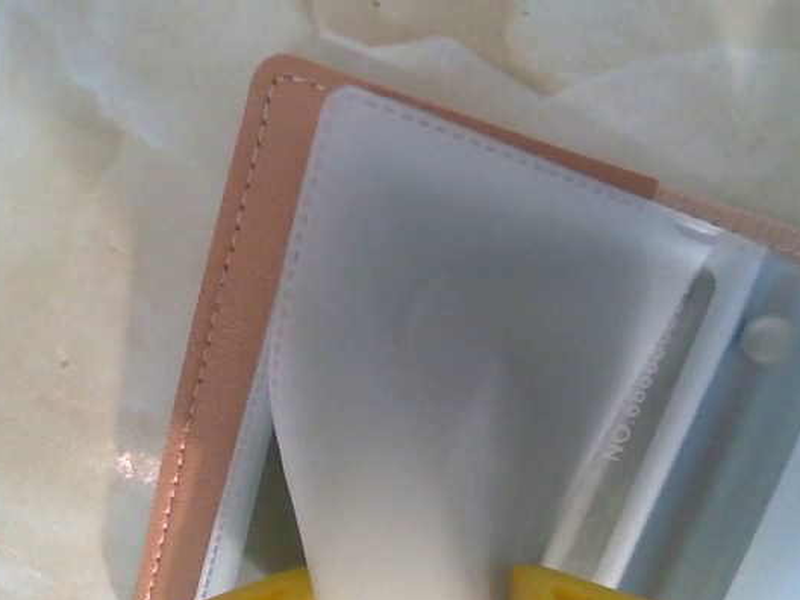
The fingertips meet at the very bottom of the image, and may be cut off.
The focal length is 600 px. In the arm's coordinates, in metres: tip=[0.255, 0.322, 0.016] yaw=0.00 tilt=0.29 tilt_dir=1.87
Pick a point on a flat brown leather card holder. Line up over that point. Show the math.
Flat brown leather card holder: pixel (228, 334)
Spot straight below the gripper: (420, 595)
Error right in the picture ≈ -0.031 m
Error up in the picture ≈ 0.041 m
Picture right, in the arm's axes = (cos(yaw), sin(yaw)) = (cos(0.00), sin(0.00)) = (1.000, 0.000)
Picture up, in the arm's axes = (-sin(yaw), cos(yaw)) = (0.000, 1.000)
Move = error right × picture right + error up × picture up = -0.031 × (1.000, 0.000) + 0.041 × (0.000, 1.000) = (-0.031, 0.041) m
Goal = tip + move = (0.255, 0.322) + (-0.031, 0.041) = (0.224, 0.363) m
Length of the move = √((-0.031)² + 0.041²) = 0.051 m
Lined up before moving (within 0.02 m)? 0.051 ≥ 0.02, so no
